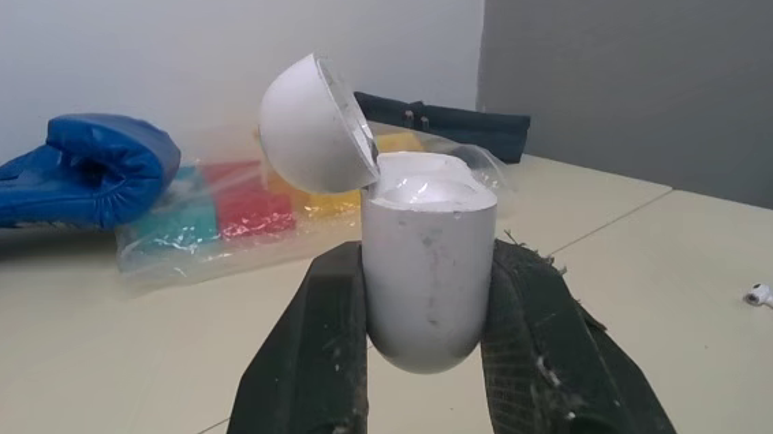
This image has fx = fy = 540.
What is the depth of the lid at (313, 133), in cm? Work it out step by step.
Actual size ≈ 2.0 cm
Edges: (284, 71), (341, 191)
Size in pixels = √((341 - 284)² + (191 - 71)²) = 133 px
Depth = focal length × actual size / size in pixels = 540 × 2.0 / 133 = 8.1 cm
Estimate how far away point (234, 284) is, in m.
0.395
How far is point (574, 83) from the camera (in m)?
0.840
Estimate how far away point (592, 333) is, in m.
0.067
